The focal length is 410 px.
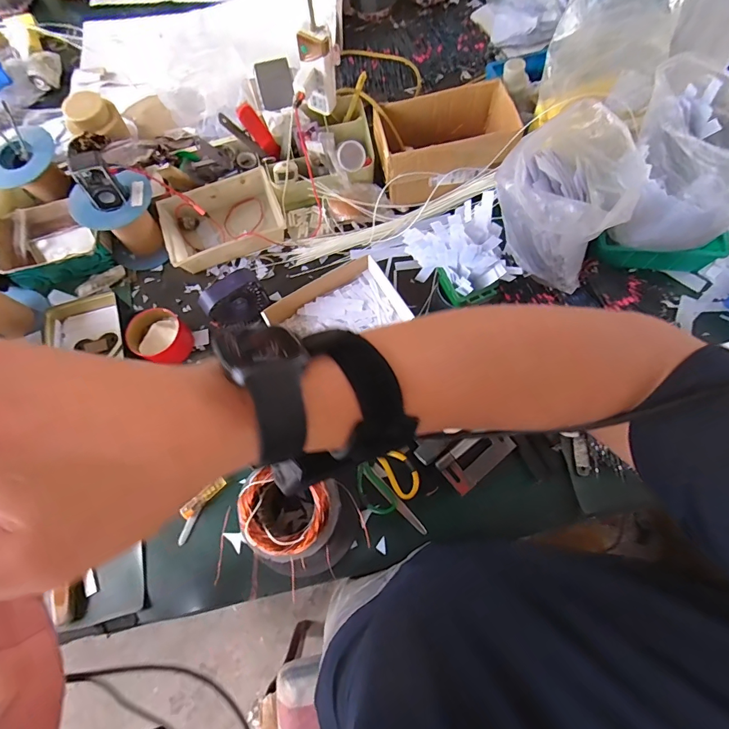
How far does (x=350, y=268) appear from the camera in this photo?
84.5 centimetres

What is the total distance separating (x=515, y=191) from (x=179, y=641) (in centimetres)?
161.4

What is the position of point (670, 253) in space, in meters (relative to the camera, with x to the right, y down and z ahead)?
(0.618, -0.224, 0.831)

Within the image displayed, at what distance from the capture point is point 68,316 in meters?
0.833

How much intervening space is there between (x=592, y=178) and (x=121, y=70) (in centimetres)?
121.2

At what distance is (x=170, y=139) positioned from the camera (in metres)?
1.011

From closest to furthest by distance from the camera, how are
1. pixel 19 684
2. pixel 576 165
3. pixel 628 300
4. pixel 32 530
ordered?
pixel 32 530, pixel 19 684, pixel 576 165, pixel 628 300

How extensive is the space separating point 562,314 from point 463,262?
477 millimetres

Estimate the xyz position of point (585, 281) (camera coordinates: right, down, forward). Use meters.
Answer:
(0.448, -0.169, 0.836)

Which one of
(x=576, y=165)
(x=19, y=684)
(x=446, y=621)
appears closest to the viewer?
(x=19, y=684)

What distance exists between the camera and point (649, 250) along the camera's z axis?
2.706ft

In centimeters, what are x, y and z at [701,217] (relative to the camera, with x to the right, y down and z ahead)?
(56.3, -24.5, 68.9)

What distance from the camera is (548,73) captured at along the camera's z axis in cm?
76.2

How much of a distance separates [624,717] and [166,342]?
860 mm

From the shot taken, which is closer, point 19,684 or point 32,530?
point 32,530

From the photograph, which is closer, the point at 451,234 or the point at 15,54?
the point at 451,234

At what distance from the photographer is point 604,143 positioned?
678mm

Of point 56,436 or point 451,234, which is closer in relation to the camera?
point 56,436

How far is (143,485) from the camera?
140 millimetres

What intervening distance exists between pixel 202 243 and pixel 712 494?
963 mm

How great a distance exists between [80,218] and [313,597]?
1300 mm

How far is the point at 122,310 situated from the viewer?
2.816 ft

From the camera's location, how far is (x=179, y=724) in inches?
50.19
